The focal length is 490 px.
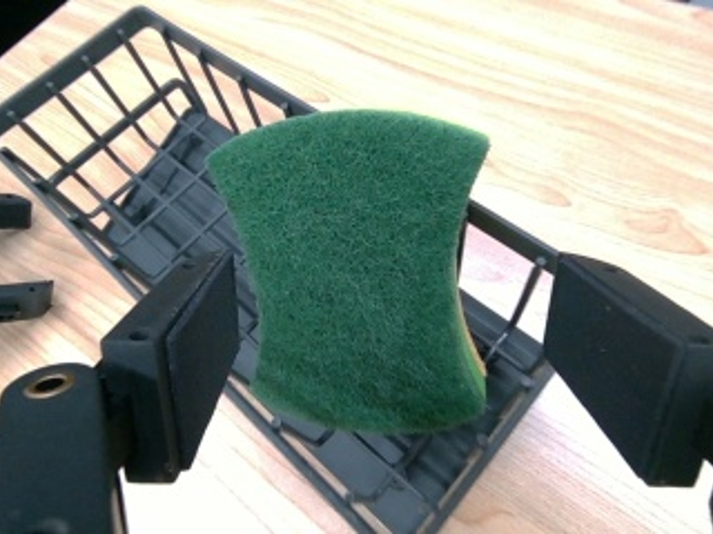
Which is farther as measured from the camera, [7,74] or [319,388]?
[7,74]

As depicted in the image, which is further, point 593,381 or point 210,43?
point 210,43

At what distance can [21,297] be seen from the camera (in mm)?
246

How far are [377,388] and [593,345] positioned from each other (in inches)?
2.82

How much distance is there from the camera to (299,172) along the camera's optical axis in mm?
129

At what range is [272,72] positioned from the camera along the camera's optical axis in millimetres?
330

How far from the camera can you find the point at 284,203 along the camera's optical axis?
132 mm

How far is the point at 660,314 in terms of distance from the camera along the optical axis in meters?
0.078

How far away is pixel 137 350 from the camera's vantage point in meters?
0.070

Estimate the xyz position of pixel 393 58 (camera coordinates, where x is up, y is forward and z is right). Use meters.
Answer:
(0.140, 0.324, 0.025)

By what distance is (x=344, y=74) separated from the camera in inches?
12.69

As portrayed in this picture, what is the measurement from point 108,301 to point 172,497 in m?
0.114

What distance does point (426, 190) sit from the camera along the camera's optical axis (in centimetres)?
12.5

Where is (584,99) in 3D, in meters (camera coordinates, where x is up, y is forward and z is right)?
(0.101, 0.290, 0.137)

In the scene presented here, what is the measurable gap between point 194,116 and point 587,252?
22.3 cm

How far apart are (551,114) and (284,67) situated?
0.582ft

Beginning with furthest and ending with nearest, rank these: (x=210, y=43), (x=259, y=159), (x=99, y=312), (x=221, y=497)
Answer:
(x=210, y=43) → (x=99, y=312) → (x=221, y=497) → (x=259, y=159)

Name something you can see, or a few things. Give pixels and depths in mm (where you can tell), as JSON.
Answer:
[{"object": "dark wire basket", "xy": [105, 143]}, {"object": "green scouring sponge", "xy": [362, 294], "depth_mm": 137}]
